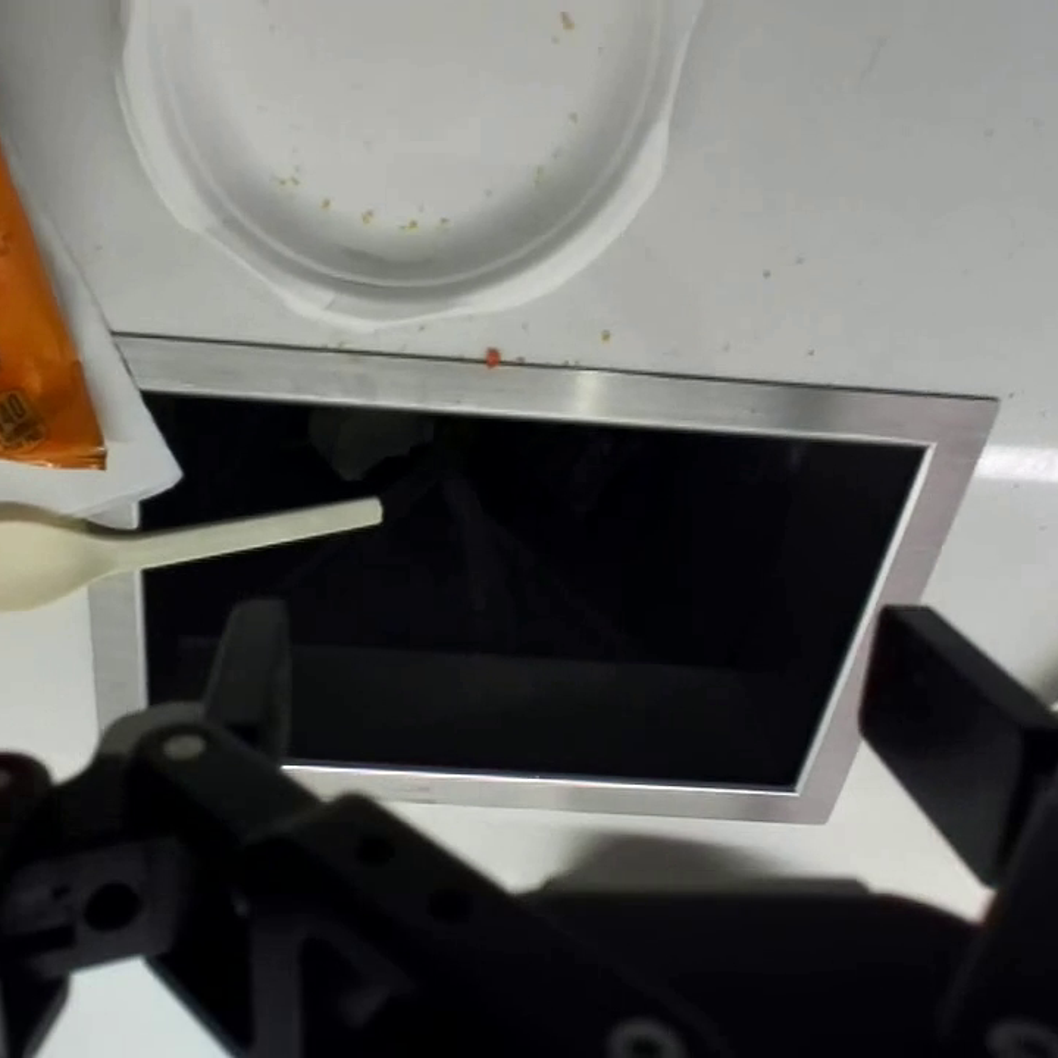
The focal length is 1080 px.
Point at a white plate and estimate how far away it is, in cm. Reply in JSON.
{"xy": [404, 144], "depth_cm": 29.8}
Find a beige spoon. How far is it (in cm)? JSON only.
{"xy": [19, 560], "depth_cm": 36.0}
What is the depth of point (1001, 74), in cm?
28.9
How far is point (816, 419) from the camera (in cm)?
34.1
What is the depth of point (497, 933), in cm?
8.0
